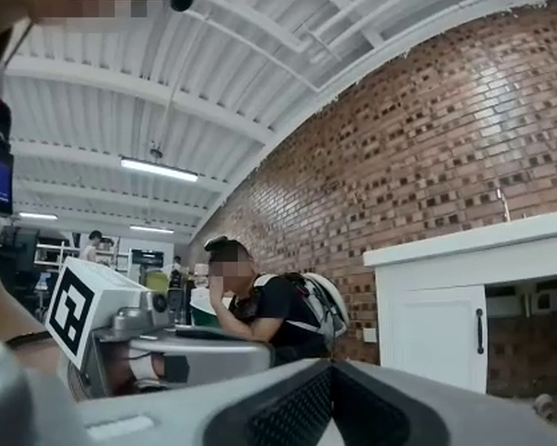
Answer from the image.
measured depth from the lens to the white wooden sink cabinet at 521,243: 264 mm
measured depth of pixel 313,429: 65 mm
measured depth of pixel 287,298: 871 mm
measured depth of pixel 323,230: 1540 mm
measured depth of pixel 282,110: 2611 mm
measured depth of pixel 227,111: 2561 mm
